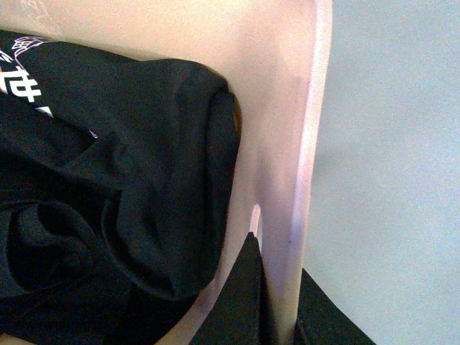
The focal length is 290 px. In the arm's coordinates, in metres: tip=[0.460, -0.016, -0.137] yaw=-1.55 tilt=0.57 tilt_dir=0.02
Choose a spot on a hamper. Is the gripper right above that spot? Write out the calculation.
Hamper: at (108, 180)
Going straight down, the gripper lands at: (236, 205)
Offset right in the image ≈ -0.100 m
Offset up in the image ≈ 0.022 m
Image right, in the arm's axes = (cos(yaw), sin(yaw)) = (cos(-1.55), sin(-1.55)) = (0.021, -1.000)
Image up, in the arm's axes = (-sin(yaw), cos(yaw)) = (1.000, 0.021)
Move = offset right × image right + offset up × image up = -0.100 × (0.021, -1.000) + 0.022 × (1.000, 0.021) = (0.020, 0.100) m
New position = tip + move = (0.460, -0.016) + (0.020, 0.100) = (0.480, 0.084) m
Distance to move = √(0.020² + 0.100²) = 0.102 m
Lined up (within 0.02 m)? 0.102 ≥ 0.02, so no
